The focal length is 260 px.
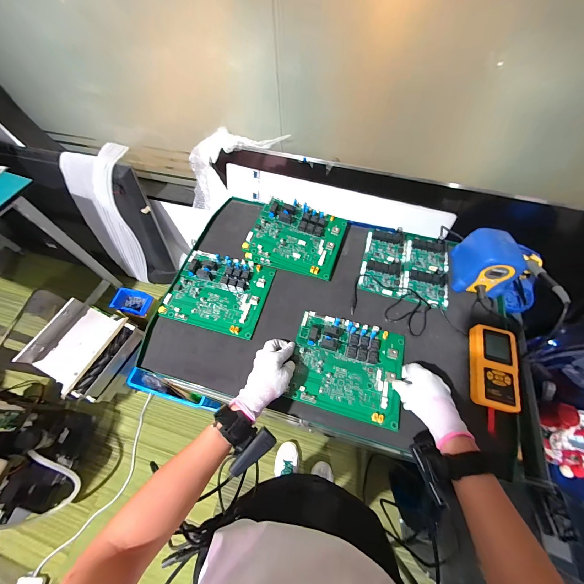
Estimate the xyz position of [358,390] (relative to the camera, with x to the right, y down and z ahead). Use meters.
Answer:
(0.117, 0.174, 0.456)

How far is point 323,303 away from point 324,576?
395 millimetres

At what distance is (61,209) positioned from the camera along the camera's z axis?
1.38 metres

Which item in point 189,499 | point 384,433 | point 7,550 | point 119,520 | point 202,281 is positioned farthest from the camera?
point 7,550

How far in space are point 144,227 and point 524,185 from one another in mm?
1824

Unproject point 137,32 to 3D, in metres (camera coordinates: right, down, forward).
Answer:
(-0.977, -1.636, 1.632)

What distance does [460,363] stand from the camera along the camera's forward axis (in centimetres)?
48.7

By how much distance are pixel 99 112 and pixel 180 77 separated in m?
0.78

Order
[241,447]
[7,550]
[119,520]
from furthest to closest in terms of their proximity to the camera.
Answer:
[7,550] > [241,447] > [119,520]

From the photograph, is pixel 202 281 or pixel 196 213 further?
pixel 196 213

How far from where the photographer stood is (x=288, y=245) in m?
0.59

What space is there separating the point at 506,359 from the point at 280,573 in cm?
47.6

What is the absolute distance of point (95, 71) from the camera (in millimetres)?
1407

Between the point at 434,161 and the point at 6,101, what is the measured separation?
178.2 cm

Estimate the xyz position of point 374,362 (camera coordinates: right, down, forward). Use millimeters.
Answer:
(153, 131, 477)

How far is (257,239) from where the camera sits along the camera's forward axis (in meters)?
0.59

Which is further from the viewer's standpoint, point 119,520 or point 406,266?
point 406,266

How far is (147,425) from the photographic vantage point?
121.6 cm

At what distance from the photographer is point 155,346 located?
19.62 inches

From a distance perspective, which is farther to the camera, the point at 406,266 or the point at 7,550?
the point at 7,550

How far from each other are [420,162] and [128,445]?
6.134 ft

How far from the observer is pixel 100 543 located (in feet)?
0.82

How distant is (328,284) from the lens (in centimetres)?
57.5
